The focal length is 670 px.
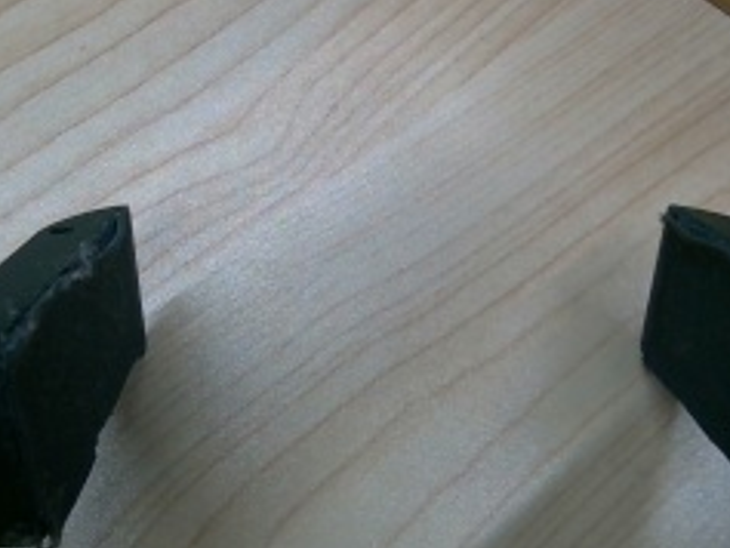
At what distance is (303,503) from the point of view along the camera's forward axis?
0.306 feet

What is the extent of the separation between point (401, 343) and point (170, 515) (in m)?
0.041

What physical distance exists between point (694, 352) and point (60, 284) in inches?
2.94

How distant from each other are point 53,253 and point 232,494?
41 mm

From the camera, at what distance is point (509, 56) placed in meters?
0.124

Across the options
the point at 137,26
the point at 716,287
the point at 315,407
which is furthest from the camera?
the point at 137,26

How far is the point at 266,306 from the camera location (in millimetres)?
104

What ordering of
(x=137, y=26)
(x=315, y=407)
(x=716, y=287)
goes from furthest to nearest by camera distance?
(x=137, y=26), (x=315, y=407), (x=716, y=287)

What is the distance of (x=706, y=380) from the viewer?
81mm

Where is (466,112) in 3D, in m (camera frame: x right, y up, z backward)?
(0.018, 0.029, -0.119)

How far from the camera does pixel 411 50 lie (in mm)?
124

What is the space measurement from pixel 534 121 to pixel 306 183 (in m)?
0.042

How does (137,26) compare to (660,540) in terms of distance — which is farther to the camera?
(137,26)

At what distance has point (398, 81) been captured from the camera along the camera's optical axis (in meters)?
0.121

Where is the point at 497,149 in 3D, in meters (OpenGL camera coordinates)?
(0.023, 0.022, -0.116)

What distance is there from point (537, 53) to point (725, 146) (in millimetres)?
37

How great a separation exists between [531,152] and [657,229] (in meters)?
0.024

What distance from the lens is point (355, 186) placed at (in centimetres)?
11.3

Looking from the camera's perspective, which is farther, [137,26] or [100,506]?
[137,26]

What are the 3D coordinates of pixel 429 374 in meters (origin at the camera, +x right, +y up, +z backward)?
(0.010, -0.015, -0.101)

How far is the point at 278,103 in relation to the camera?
119 millimetres

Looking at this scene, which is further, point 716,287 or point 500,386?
point 500,386

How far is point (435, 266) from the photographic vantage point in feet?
0.352
